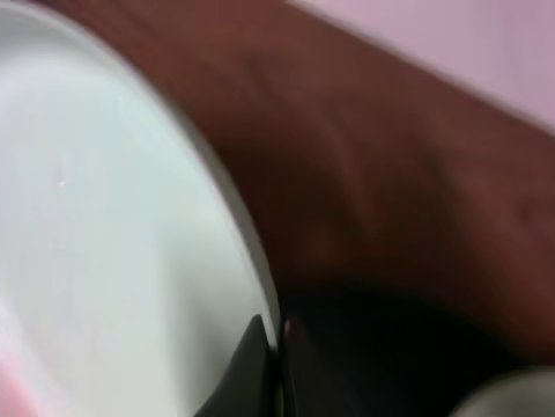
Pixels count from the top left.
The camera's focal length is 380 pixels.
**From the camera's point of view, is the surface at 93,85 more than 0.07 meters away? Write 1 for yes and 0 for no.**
1

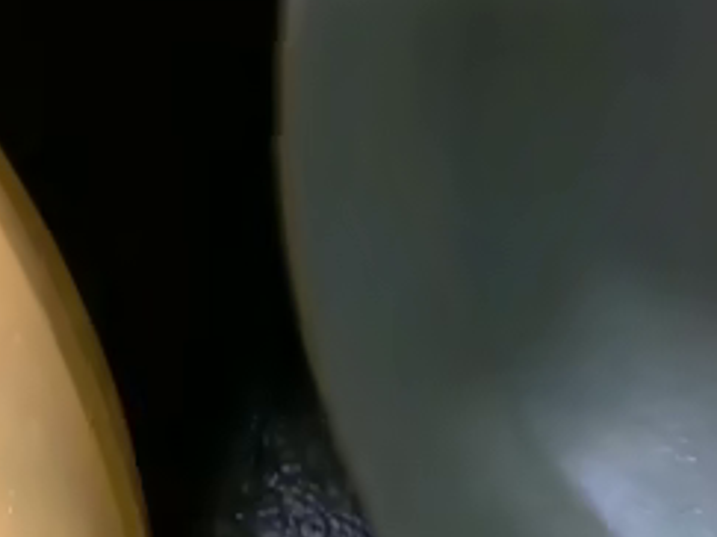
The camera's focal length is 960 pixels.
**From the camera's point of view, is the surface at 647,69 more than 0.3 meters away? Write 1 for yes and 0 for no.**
0

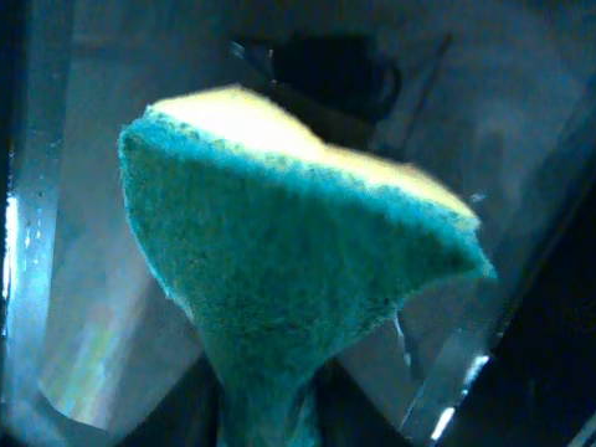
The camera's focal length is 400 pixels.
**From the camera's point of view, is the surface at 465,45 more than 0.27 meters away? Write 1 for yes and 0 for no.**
0

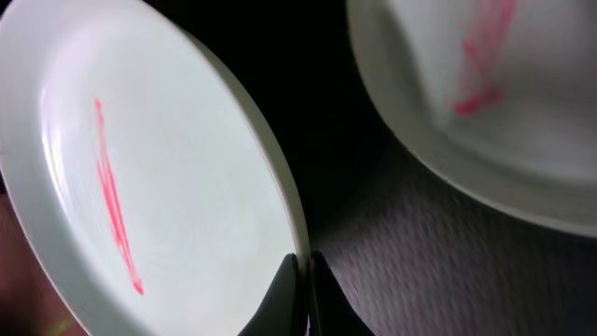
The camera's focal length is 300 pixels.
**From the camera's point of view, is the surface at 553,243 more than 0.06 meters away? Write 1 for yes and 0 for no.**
1

